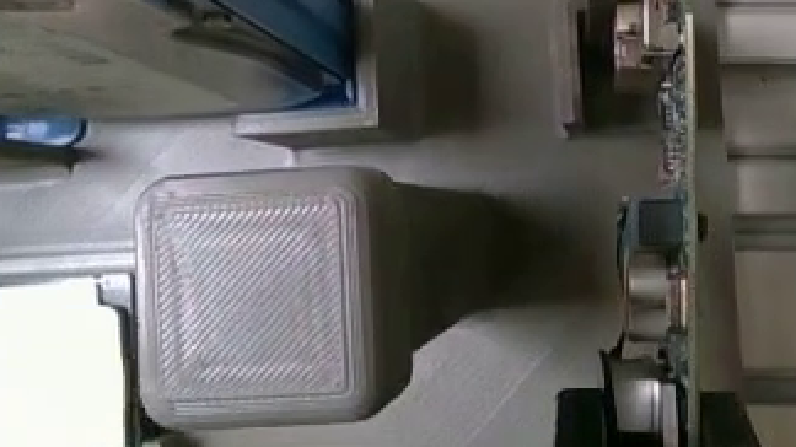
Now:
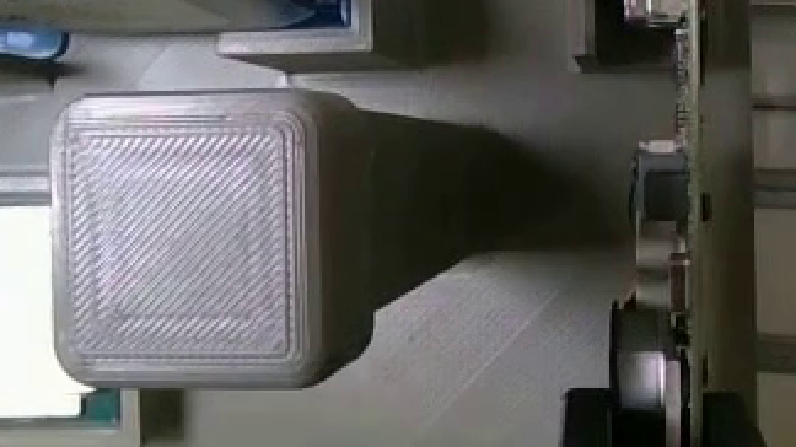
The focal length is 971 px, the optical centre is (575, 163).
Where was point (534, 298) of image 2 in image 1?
[530, 351]
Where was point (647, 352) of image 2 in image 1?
[642, 380]
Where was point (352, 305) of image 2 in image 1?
[397, 347]
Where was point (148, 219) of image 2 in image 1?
[224, 282]
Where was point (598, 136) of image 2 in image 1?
[584, 192]
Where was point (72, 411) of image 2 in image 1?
out of view
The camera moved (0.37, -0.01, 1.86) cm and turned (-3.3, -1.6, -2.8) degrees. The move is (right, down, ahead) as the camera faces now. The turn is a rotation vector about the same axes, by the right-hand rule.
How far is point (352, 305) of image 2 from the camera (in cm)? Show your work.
Same point in image 1: (397, 347)
Lens distortion: small
Without the rotation = (397, 347) rotated by (3.3, 1.6, 2.8) degrees = (419, 281)
Shift in x = 419 - 352 = 67 px
Pixels from centre = 419 - 575 = -156 px
Depth = (focal length * move right - pixels from centre * move ahead) / shift = (971 * 0.37 - (-156) * 1.86) / 67 = (359.27 - (-290.16)) / 67 = 649.43 / 67 = 9.7 cm
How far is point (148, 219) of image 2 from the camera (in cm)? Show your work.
Same point in image 1: (224, 282)
Lens distortion: small
Without the rotation = (224, 282) rotated by (3.3, 1.6, 2.8) degrees = (252, 208)
Shift in x = 252 - 148 = 104 px
Pixels from centre = 252 - 575 = -323 px
Depth = (focal length * move right - pixels from centre * move ahead) / shift = (971 * 0.37 - (-323) * 1.86) / 104 = (359.27 - (-600.78)) / 104 = 960.05 / 104 = 9.2 cm
